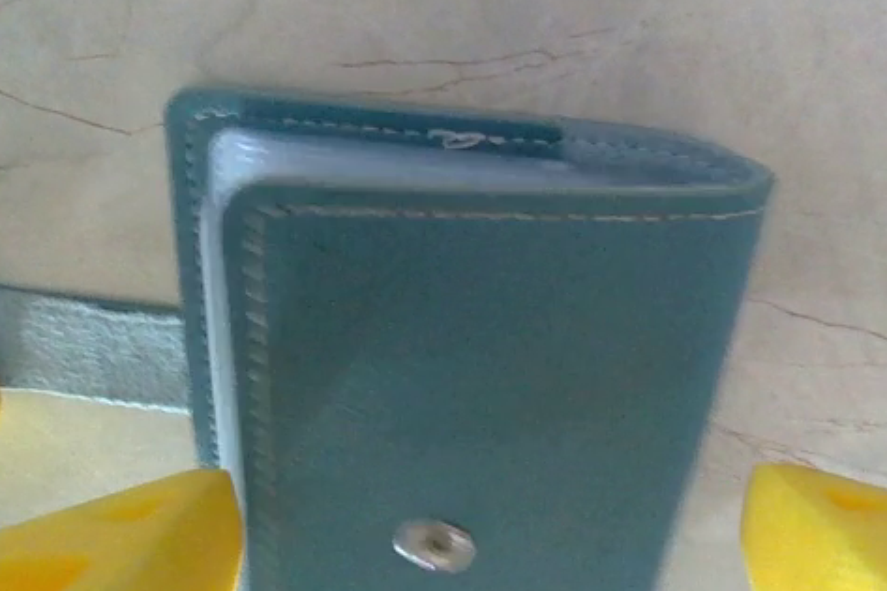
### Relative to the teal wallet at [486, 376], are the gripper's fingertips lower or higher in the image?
lower

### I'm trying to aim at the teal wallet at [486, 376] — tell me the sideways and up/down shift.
0.0 centimeters left / 1.3 centimeters up

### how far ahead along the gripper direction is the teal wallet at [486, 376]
0.9 centimeters

